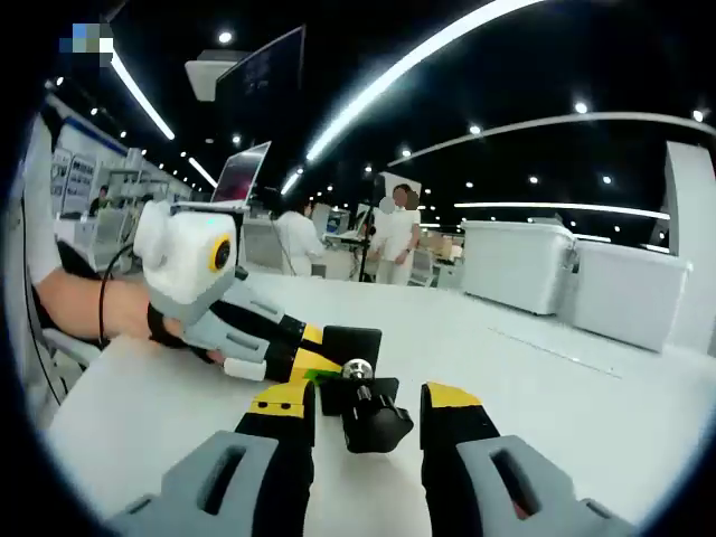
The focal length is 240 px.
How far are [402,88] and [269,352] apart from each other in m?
3.334

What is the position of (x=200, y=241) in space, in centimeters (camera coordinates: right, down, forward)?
(-10.7, -1.8, 12.1)

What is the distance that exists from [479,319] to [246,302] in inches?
19.33

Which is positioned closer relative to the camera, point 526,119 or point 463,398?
point 463,398

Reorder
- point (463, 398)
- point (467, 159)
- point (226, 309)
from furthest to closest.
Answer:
point (467, 159)
point (226, 309)
point (463, 398)

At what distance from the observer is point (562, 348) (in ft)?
1.035

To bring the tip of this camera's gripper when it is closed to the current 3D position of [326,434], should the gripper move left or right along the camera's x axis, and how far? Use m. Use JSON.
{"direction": "left", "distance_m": 0.040}

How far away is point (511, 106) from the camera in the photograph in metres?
2.018

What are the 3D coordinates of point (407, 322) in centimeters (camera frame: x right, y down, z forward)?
(6.6, 9.4, 41.1)

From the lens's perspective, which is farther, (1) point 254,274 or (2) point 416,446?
(1) point 254,274

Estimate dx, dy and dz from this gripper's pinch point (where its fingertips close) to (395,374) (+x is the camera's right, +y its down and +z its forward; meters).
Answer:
(0.014, 0.050, 0.094)

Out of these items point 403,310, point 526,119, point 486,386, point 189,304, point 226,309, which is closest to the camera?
point 189,304

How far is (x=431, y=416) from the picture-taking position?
7.3cm

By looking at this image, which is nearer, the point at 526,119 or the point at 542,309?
the point at 542,309

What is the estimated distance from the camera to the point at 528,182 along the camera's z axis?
3642 mm

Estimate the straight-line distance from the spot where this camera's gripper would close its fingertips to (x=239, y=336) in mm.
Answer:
109

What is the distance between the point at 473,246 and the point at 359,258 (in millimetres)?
1428

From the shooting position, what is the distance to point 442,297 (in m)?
0.757

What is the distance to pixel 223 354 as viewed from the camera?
0.132 metres

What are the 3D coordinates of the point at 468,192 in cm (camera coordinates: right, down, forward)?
(222.0, -175.5, 488.1)

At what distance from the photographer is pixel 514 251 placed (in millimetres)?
663

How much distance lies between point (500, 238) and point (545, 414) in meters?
0.674

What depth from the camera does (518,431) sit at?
127 mm

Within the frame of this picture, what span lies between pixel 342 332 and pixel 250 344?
7.4 cm

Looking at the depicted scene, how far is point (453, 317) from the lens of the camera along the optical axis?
49.7cm

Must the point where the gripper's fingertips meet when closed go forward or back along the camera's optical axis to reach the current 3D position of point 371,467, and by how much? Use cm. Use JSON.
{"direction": "back", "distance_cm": 2.6}

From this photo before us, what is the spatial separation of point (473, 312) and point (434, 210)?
16.794 ft
